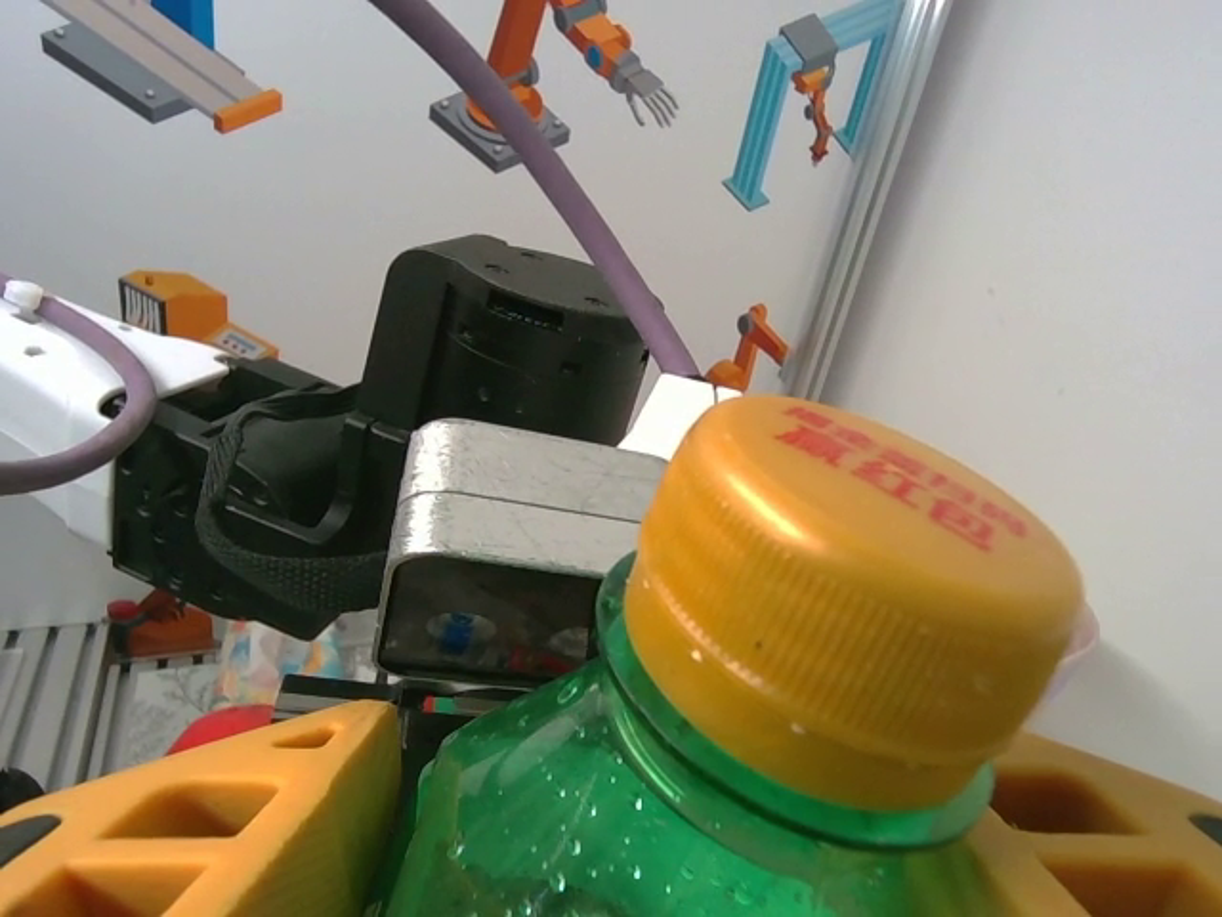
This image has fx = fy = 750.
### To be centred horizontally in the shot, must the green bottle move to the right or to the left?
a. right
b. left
b. left

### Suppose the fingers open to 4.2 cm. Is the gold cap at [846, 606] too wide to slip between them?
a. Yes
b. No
b. No

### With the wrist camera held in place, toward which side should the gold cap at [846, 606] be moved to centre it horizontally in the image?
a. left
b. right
a. left

